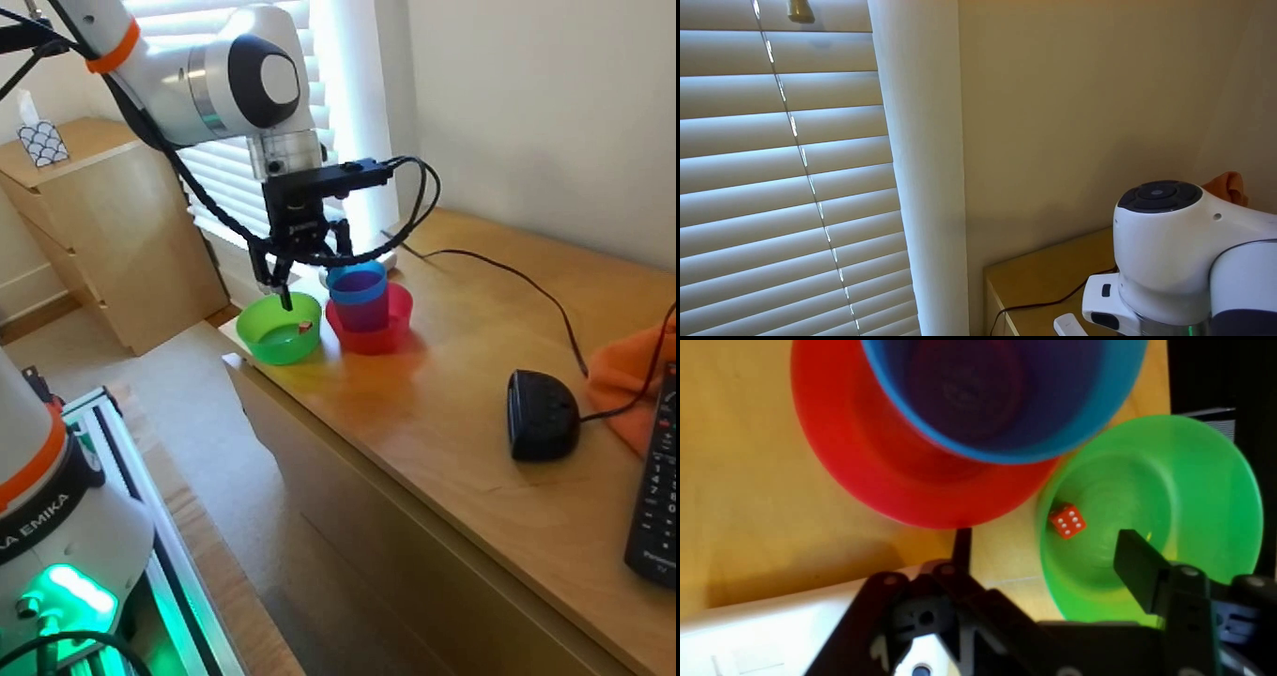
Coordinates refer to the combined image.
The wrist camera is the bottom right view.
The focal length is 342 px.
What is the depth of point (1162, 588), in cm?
12.5
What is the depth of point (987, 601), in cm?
9.5
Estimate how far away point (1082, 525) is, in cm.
19.1
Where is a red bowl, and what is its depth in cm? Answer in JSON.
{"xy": [904, 494], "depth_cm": 17.1}
